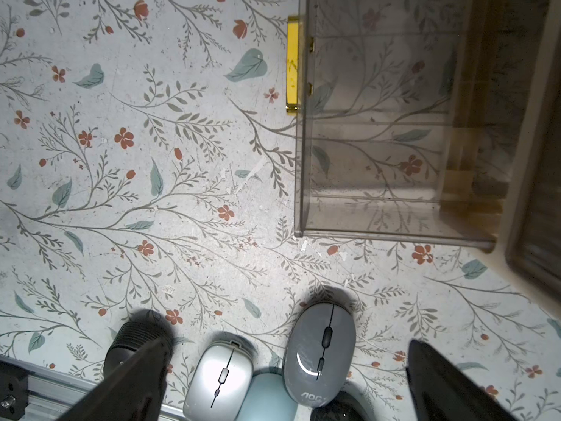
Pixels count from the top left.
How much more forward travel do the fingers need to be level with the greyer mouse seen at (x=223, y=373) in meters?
about 0.10 m

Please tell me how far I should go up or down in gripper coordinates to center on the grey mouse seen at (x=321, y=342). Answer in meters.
0.11 m down

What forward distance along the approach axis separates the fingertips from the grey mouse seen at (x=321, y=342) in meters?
about 0.09 m

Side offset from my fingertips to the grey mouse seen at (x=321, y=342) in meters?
0.03 m to the right

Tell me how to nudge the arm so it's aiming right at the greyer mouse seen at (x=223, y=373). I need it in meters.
0.07 m to the left and 0.16 m down

